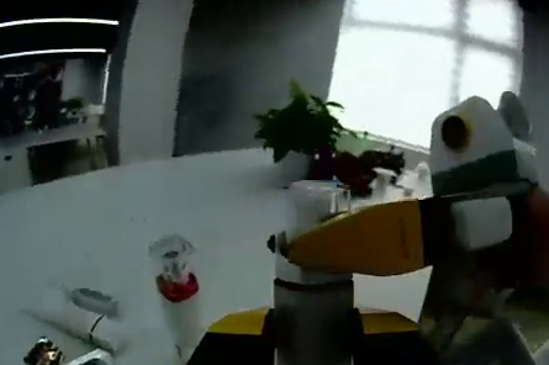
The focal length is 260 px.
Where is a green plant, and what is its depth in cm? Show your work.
Pixel: (302, 127)
Edges: (268, 111), (334, 147)
Size in pixels = √((334 − 268)² + (147 − 111)²) = 75 px
True size ≈ 30.1 cm
Distance = focal length × true size / size in pixels = 260 × 30.1 / 75 = 104.3 cm
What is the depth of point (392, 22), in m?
1.932
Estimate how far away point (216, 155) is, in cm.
130.2
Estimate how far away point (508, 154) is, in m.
0.120
